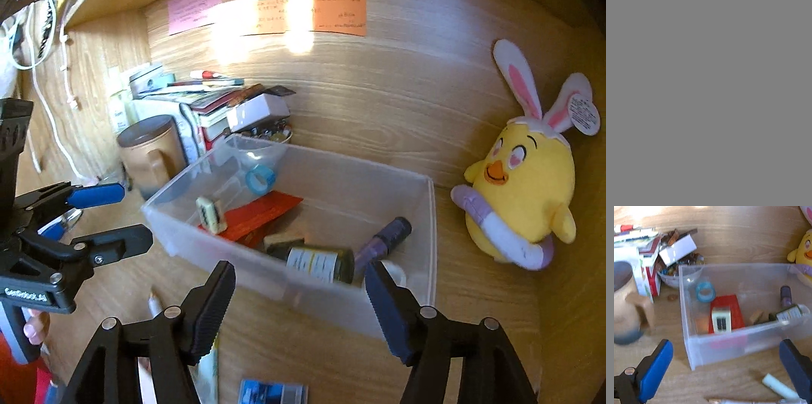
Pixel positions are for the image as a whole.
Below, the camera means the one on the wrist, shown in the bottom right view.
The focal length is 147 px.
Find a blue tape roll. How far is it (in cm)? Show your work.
Pixel: (705, 292)
Edge pixels: (704, 281), (706, 302)
Size in the image = sqrt((706 - 704)**2 + (302 - 281)**2) = 21 px
True size ~ 4.2 cm
Distance from the camera = focal length * true size / size in the image = 147 * 4.2 / 21 = 29.4 cm
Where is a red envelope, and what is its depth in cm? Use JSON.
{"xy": [726, 302], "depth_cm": 28.6}
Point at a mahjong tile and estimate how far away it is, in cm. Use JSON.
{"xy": [721, 322], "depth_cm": 19.2}
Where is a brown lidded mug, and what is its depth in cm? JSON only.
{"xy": [614, 300], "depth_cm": 14.3}
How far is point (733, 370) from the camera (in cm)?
19.5
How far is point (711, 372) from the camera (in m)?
0.190
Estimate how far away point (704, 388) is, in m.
0.170
